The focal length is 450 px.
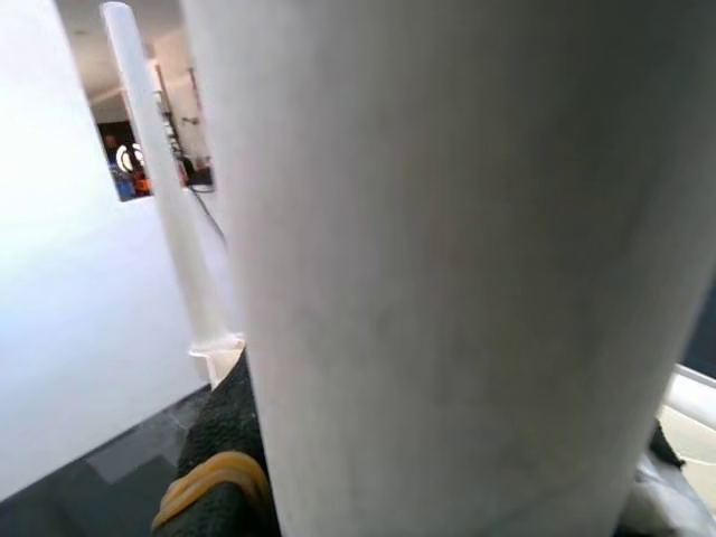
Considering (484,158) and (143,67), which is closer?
(484,158)

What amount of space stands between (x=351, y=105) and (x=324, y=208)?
1.1cm

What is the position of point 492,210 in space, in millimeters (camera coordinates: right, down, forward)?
(14, -5, 47)

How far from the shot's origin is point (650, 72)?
1.78 inches

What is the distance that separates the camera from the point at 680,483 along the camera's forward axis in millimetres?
66

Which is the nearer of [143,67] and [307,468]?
[307,468]

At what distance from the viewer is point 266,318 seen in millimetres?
61

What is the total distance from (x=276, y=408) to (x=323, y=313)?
21 millimetres

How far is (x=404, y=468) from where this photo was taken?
0.197 ft

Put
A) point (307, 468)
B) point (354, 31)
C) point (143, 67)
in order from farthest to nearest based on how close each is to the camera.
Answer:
point (143, 67), point (307, 468), point (354, 31)

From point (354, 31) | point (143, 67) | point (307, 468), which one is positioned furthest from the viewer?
point (143, 67)

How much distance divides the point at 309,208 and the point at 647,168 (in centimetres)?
3.7

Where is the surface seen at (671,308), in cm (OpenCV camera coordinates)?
(3.8, 0.6, 5.4)

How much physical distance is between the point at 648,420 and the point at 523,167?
4.3 cm

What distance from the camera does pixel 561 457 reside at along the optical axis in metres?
0.059

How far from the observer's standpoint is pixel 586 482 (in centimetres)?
6.2

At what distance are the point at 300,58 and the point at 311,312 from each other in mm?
29

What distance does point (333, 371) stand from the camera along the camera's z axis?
58 mm

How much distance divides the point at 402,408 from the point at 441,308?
0.048 feet

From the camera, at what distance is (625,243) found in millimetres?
49

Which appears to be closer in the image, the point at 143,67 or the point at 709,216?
the point at 709,216

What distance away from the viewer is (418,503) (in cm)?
6.2

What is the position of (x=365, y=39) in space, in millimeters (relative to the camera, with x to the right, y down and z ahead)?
(1, -23, 46)
